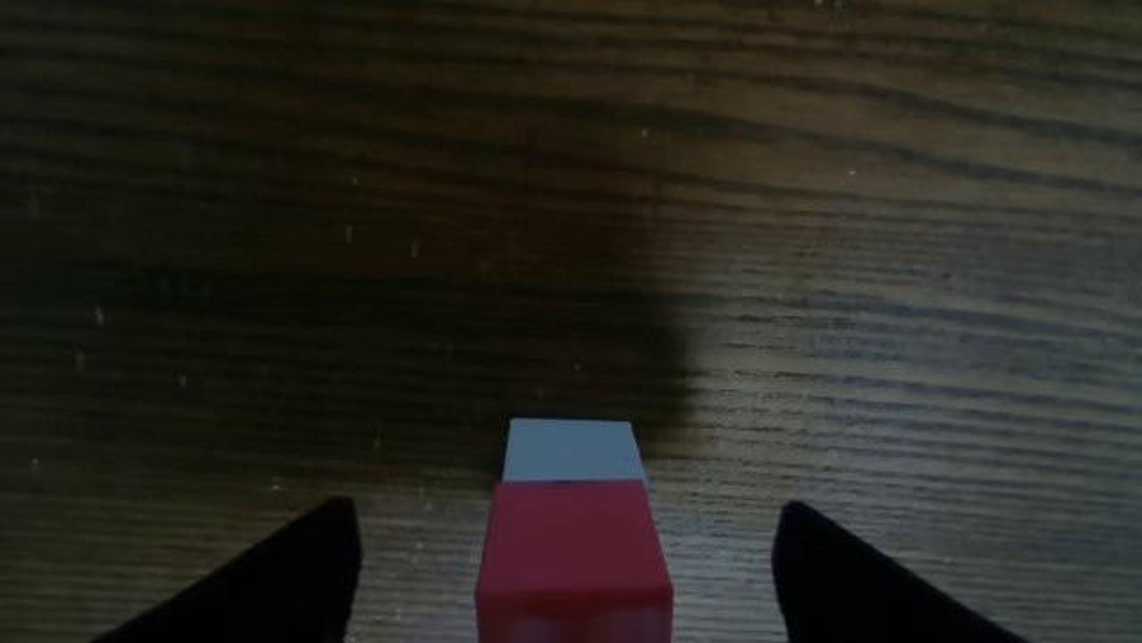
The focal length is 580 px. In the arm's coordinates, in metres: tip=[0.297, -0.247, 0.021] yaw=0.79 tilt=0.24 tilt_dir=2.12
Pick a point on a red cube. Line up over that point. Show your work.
Red cube: pixel (573, 588)
Going straight down, the gripper lands at: (561, 536)
Offset right in the picture ≈ 0.001 m
Offset up in the picture ≈ 0.006 m (measured parallel to the ground, though from here the point appears below the landing spot)
Picture right, in the arm's axes = (cos(yaw), sin(yaw)) = (cos(0.79), sin(0.79)) = (0.704, 0.710)
Picture up, in the arm's axes = (-sin(yaw), cos(yaw)) = (-0.710, 0.704)
Move = offset right · picture right + offset up · picture up = 0.001 · (0.704, 0.710) + 0.006 · (-0.710, 0.704) = (-0.004, 0.005) m
Goal = tip + move = (0.297, -0.247) + (-0.004, 0.005) = (0.293, -0.242) m
Length of the move = √((-0.004)² + 0.005²) = 0.006 m
Lined up to begin with (within 0.02 m)? 0.006 < 0.02, so yes
